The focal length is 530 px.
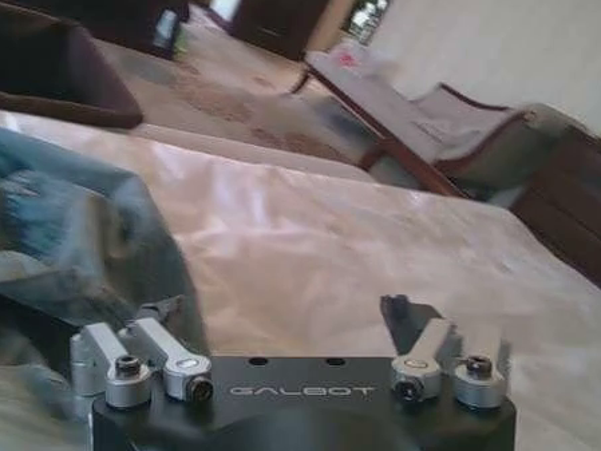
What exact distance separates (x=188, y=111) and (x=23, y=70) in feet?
5.850

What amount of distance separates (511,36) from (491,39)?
0.480 ft

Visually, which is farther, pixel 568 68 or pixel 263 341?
pixel 568 68

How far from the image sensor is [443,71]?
404.4cm

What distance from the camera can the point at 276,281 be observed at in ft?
2.435

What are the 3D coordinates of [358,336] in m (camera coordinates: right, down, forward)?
(0.077, 0.151, 0.738)

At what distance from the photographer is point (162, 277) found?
53.8 centimetres

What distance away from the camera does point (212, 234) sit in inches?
30.03

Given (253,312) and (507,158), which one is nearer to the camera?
(253,312)

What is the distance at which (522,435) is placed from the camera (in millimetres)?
696

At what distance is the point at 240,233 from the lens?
2.609 ft

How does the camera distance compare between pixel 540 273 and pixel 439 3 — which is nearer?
pixel 540 273

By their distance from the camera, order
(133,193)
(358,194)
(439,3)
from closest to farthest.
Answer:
(133,193) → (358,194) → (439,3)

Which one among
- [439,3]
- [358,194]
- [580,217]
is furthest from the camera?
[439,3]

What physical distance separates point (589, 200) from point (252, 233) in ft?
8.478

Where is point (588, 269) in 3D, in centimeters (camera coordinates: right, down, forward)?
(146.9, 22.2, 281.2)

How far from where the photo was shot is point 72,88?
1.080 m

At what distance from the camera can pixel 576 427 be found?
0.832 metres

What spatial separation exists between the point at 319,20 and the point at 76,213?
517.5cm

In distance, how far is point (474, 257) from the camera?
121.9cm

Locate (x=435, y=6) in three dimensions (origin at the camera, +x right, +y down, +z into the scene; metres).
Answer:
(1.069, -1.742, 4.124)

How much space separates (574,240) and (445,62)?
70.58 inches

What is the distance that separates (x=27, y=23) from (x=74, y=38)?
0.318 feet
